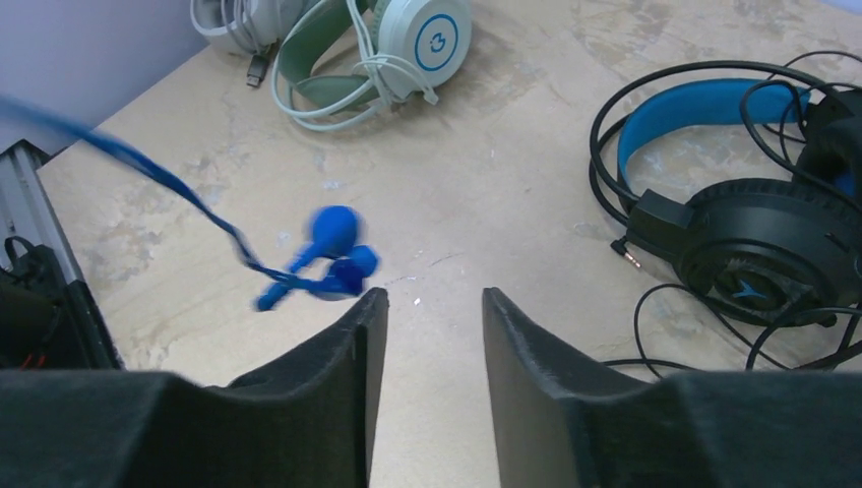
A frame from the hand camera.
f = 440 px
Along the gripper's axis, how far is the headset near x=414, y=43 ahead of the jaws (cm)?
31.0 cm
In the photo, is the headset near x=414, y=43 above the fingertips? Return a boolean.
true
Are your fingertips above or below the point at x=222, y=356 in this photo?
above
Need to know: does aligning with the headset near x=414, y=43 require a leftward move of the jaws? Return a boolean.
true
